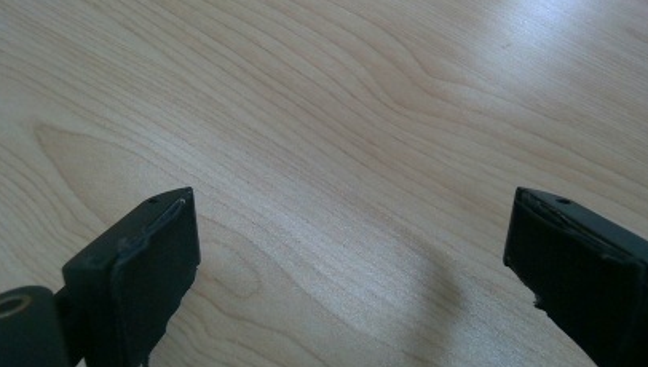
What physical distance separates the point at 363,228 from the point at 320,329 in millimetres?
36

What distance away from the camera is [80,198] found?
114 mm

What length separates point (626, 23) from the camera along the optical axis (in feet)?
0.640

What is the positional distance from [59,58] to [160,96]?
0.155 ft

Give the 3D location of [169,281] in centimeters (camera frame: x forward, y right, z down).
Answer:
(7.6, -3.4, 2.2)

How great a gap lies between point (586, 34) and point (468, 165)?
0.122 m

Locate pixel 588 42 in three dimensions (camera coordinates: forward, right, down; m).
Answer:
(0.184, 0.140, -0.075)

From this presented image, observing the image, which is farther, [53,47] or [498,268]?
[53,47]

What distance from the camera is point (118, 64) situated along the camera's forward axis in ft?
0.466

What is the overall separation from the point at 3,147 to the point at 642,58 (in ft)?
0.953

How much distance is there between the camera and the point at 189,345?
98 mm

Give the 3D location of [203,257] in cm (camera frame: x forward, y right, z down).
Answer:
(11.0, -3.9, 2.4)

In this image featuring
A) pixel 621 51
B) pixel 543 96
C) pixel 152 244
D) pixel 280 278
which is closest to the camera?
pixel 152 244

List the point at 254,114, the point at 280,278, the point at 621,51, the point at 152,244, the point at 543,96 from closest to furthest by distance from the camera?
1. the point at 152,244
2. the point at 280,278
3. the point at 254,114
4. the point at 543,96
5. the point at 621,51

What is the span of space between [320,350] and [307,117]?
8.5 cm

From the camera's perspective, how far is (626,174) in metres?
0.145

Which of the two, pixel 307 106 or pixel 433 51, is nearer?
pixel 307 106

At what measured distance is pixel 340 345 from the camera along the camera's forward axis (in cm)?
10.3

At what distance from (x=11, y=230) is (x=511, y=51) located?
219 millimetres

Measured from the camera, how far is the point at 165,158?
4.90 inches

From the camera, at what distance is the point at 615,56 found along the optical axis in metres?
0.180

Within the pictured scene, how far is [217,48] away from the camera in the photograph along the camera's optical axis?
0.152 metres
